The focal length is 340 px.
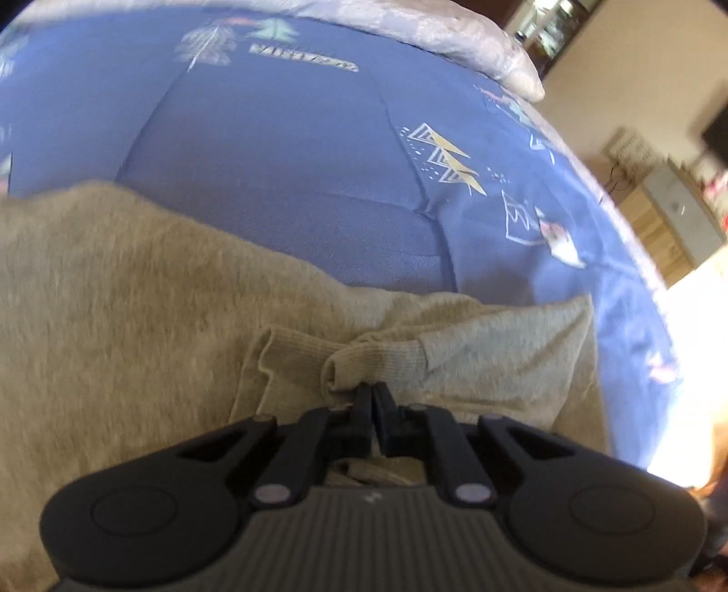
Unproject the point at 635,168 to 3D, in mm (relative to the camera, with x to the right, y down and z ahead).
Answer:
(1175, -640, 1057)

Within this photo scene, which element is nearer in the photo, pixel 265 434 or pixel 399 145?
pixel 265 434

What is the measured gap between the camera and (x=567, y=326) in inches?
7.61

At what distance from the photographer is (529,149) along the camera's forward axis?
49.9cm

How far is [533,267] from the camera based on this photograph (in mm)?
290

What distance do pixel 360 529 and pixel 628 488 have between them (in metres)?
0.06

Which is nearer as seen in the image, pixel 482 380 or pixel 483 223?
pixel 482 380

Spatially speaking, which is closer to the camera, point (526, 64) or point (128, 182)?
point (128, 182)

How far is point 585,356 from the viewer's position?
19.8 centimetres

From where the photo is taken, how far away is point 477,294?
233 mm

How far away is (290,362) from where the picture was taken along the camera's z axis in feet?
0.43

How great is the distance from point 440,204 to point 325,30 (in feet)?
1.72

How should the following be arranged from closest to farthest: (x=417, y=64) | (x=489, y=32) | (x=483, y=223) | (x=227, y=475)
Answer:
(x=227, y=475) → (x=483, y=223) → (x=417, y=64) → (x=489, y=32)

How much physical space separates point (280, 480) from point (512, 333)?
0.492 feet

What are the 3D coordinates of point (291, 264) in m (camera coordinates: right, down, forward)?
(-0.038, -0.022, 0.156)

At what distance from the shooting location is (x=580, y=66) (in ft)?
3.97

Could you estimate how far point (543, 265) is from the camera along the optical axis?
0.30m

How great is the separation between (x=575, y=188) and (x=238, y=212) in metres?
0.57

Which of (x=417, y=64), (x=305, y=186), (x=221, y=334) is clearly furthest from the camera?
(x=417, y=64)

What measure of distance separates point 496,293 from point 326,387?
0.542 feet

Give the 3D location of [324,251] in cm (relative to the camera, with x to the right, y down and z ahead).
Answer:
(-2.8, -3.7, 20.0)

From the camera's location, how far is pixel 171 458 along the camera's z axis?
6.4cm

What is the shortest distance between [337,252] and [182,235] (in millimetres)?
93
